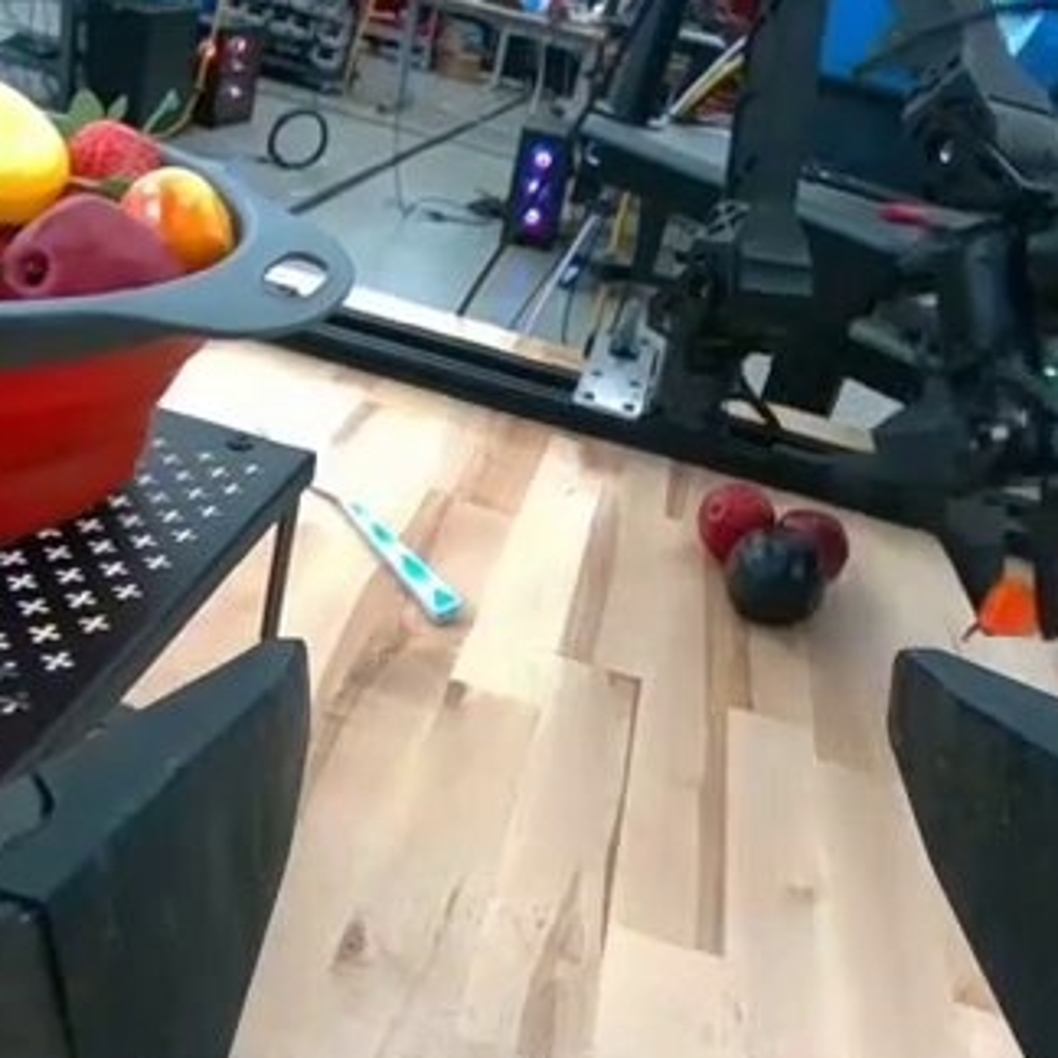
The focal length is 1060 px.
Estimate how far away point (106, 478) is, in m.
0.253
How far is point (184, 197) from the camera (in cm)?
24.8
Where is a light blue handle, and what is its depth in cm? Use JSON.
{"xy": [422, 586], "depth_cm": 44.0}
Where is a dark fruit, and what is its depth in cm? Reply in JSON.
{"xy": [772, 573], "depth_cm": 49.2}
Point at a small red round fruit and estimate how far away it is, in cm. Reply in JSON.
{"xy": [736, 511], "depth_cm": 52.8}
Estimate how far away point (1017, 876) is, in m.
0.085
